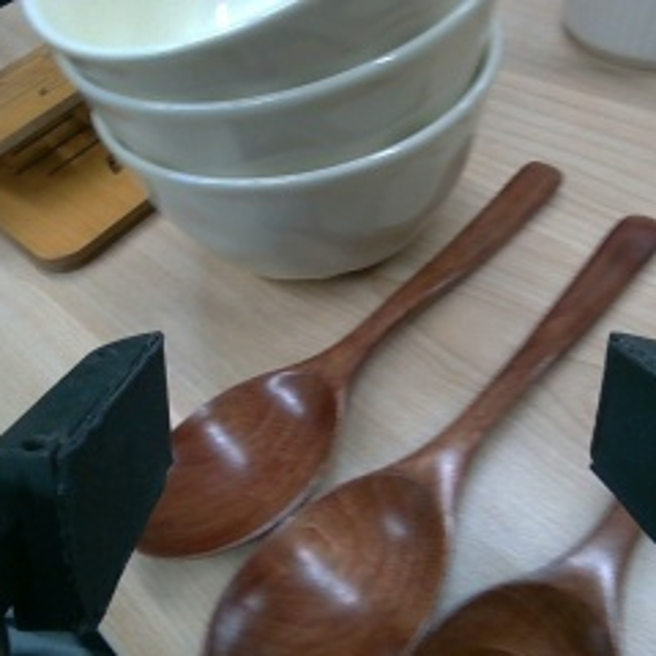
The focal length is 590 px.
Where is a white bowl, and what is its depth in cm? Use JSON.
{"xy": [304, 129], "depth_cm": 13.0}
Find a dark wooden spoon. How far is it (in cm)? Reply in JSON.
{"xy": [332, 594], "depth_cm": 13.6}
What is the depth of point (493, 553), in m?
0.14
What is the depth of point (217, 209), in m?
0.15
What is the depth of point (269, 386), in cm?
16.7
